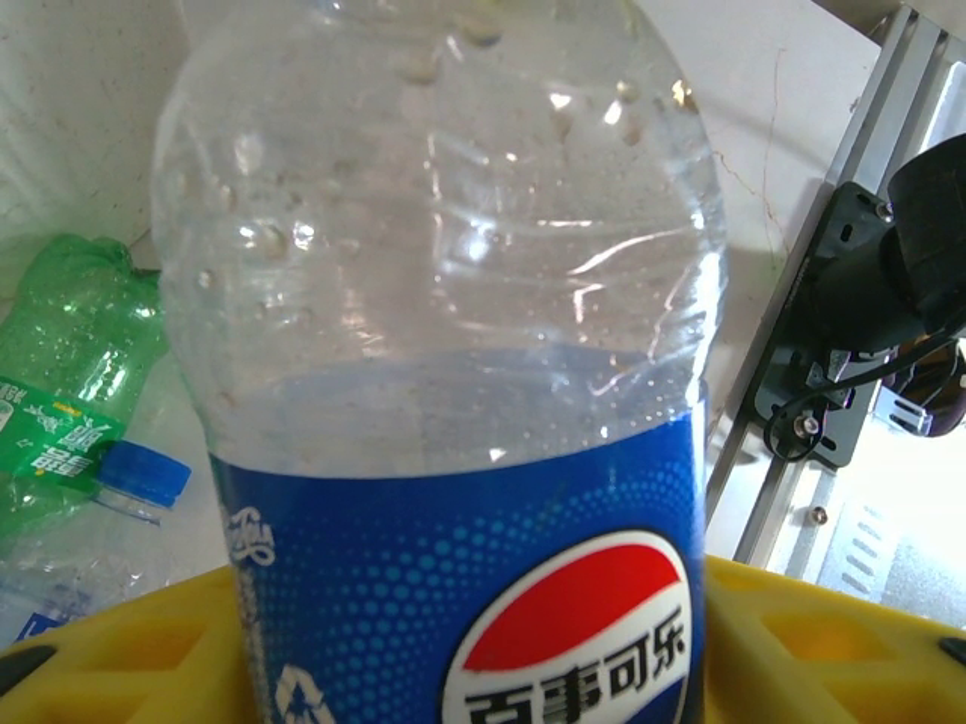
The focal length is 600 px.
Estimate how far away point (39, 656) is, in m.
0.062
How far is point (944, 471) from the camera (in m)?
0.365
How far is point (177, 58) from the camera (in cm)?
26.2
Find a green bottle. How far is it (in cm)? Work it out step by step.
Position in the image: (82, 335)
Edge pixels: (83, 239), (83, 503)
Size in the image = 503 - 239 = 264 px
Physical size ≈ 11.1 cm
Distance = focal length × physical size / size in the image = 600 × 11.1 / 264 = 25.2 cm
